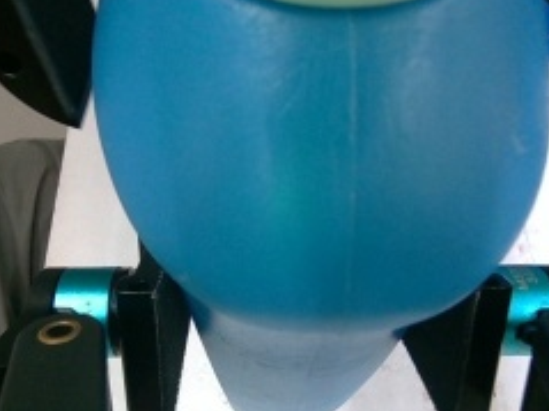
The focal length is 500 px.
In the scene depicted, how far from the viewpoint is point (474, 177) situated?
1.76 inches

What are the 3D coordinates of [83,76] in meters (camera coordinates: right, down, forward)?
(-0.029, -0.020, 0.075)

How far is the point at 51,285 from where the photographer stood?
2.91 inches

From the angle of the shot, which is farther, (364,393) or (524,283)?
(364,393)

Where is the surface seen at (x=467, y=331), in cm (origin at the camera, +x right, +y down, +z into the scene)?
(2.8, 1.8, 7.4)

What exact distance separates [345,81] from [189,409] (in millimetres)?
266

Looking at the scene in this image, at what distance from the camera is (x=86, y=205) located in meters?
0.322

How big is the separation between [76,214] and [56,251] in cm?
2.7

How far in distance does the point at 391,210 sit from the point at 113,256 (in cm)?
28.8

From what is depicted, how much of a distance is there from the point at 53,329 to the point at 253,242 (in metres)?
0.035

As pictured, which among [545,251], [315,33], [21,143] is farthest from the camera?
[21,143]

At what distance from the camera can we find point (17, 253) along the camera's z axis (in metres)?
0.352

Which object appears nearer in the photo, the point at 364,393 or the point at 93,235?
the point at 364,393

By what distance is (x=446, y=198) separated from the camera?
4.4 centimetres

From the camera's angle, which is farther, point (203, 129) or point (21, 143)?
point (21, 143)

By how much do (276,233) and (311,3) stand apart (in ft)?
0.061

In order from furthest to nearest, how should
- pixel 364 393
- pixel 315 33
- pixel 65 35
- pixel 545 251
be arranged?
pixel 545 251 → pixel 364 393 → pixel 65 35 → pixel 315 33

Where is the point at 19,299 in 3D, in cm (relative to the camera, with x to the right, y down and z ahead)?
(-18.2, 6.7, 34.2)

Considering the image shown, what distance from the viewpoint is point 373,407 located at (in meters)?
0.270

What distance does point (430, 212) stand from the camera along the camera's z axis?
44 mm

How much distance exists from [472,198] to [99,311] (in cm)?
5.4

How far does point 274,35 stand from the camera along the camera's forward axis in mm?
38

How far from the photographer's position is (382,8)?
37 millimetres
